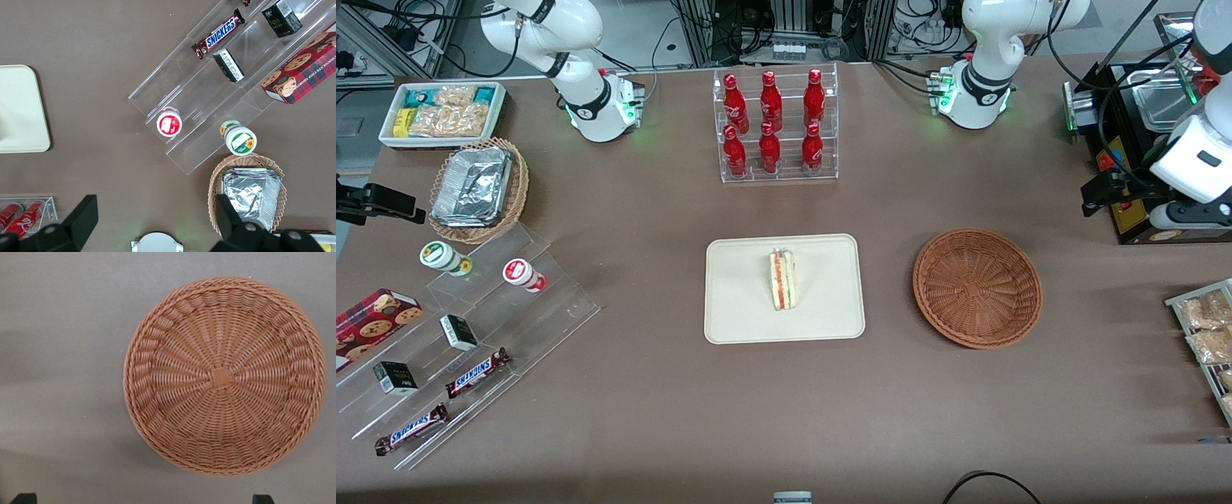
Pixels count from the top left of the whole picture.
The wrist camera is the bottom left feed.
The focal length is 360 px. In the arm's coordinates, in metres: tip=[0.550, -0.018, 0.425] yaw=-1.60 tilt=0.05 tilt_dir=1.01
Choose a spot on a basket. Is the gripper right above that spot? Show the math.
Basket: at (224, 375)
Spot straight below the gripper: (177, 380)
Error right in the picture ≈ 0.073 m
Error up in the picture ≈ 0.006 m
Picture right, in the arm's axes = (cos(yaw), sin(yaw)) = (cos(-1.60), sin(-1.60)) = (-0.029, -1.000)
Picture up, in the arm's axes = (-sin(yaw), cos(yaw)) = (1.000, -0.029)
Move = error right × picture right + error up × picture up = 0.073 × (-0.029, -1.000) + 0.006 × (1.000, -0.029) = (0.004, -0.073) m
Target = tip + move = (0.550, -0.018) + (0.004, -0.073) = (0.554, -0.091) m
Length of the move = √(0.004² + (-0.073)²) = 0.073 m
Lined up (within 0.02 m)? 0.073 ≥ 0.02, so no
